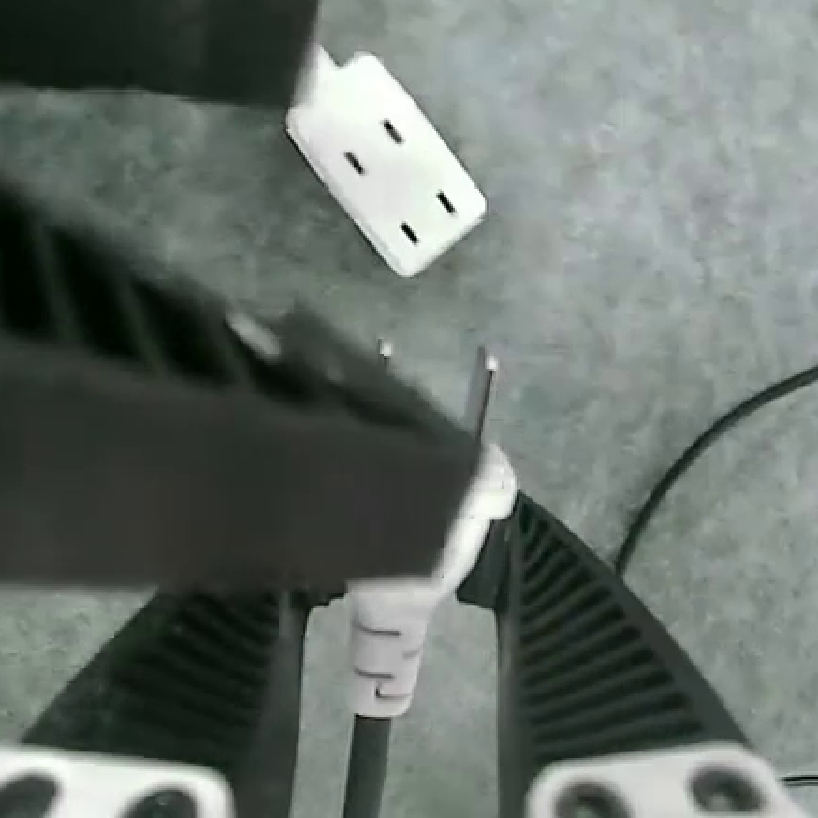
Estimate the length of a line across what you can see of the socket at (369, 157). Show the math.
True size ≈ 3.0 cm
Edges: (328, 191), (423, 115)
Size in pixels = √((423 − 328)² + (191 − 115)²) = 122 px
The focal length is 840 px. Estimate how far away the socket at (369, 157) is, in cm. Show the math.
Distance from the camera = focal length × true size ÷ size in pixels = 840 × 3.0 ÷ 122 = 20.7 cm
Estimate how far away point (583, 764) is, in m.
0.079
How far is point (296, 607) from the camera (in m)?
0.102
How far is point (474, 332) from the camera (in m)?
0.245
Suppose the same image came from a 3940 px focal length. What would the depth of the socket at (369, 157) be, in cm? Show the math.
Distance from the camera = focal length × true size ÷ size in pixels = 3940 × 3.0 ÷ 122 = 96.9 cm
